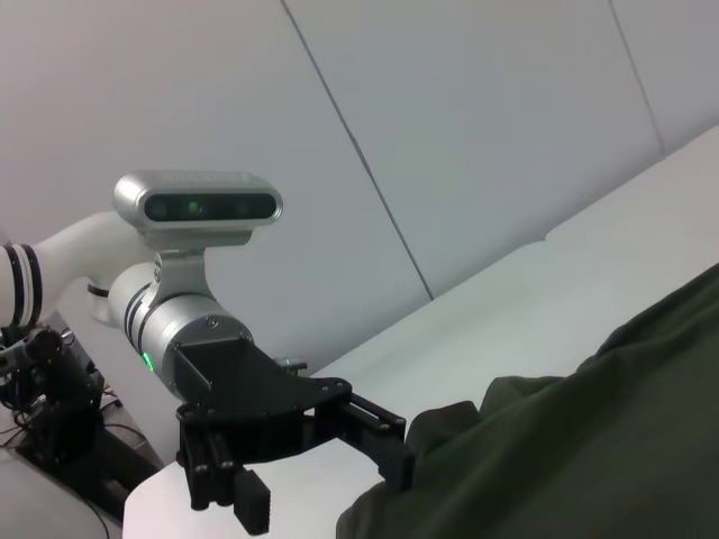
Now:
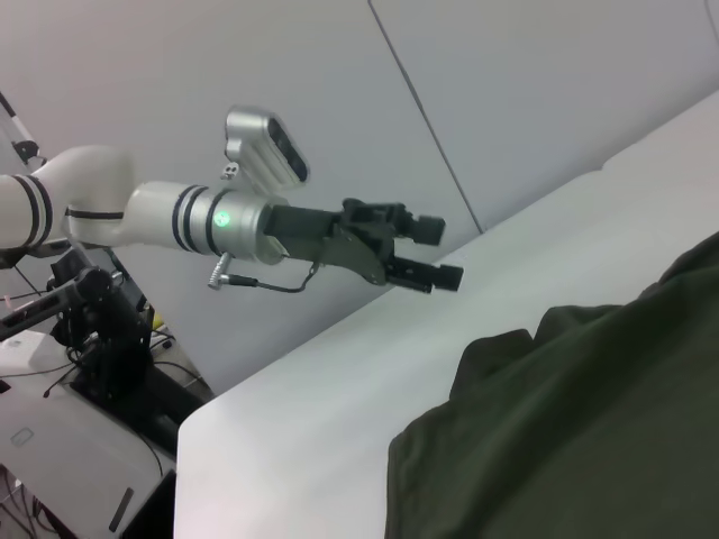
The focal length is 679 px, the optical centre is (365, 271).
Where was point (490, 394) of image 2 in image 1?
[436, 468]
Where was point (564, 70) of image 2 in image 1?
[508, 146]
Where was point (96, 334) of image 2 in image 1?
[43, 396]
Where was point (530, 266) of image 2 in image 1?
[478, 335]
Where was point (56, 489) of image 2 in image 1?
out of view
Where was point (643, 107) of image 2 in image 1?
[582, 181]
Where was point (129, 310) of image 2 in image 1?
[79, 372]
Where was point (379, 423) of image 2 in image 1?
[327, 497]
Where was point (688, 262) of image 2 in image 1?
[622, 336]
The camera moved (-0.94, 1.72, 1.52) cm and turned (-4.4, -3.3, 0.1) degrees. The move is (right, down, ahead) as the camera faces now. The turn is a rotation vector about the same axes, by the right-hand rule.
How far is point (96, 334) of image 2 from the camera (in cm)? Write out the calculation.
Match in image 1: (43, 396)
Lens distortion: small
Corrected for the turn = (43, 396) rotated by (4.4, 3.3, -0.1) degrees = (93, 341)
Parallax in y = 341 - 334 = 7 px, too small to triangulate
Estimated depth ≈ 162.5 cm
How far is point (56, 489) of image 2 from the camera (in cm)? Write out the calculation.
Match in image 1: out of view, so can't triangulate
Estimated depth ≈ 188.1 cm
